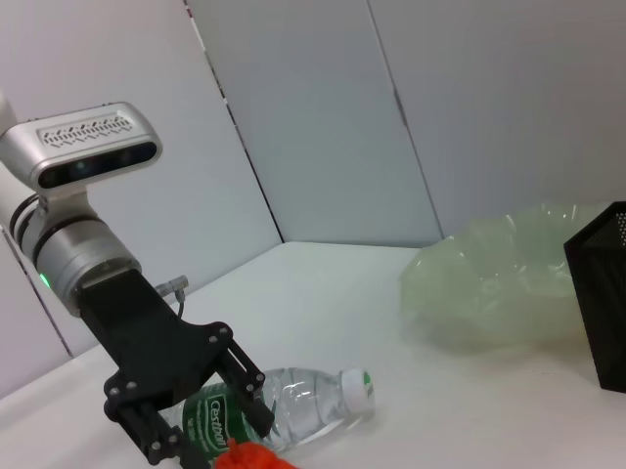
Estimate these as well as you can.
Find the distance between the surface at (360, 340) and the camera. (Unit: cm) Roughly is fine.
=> 61 cm
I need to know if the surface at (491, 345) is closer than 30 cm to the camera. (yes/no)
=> no
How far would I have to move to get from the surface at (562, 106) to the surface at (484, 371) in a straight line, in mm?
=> 263 mm
